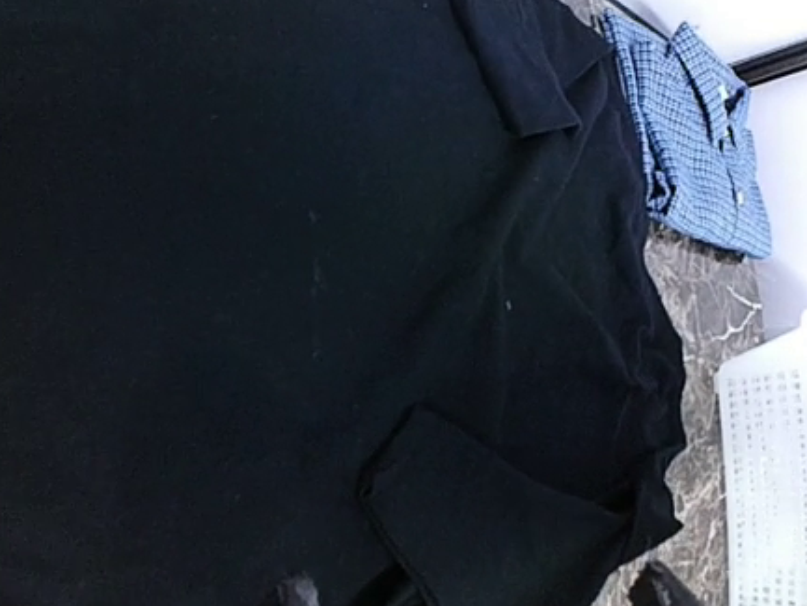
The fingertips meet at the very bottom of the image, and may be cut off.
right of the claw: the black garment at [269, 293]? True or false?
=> False
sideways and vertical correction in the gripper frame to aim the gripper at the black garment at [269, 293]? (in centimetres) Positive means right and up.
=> [-8.3, -3.0]
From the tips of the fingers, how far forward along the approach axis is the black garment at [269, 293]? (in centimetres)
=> 16.5
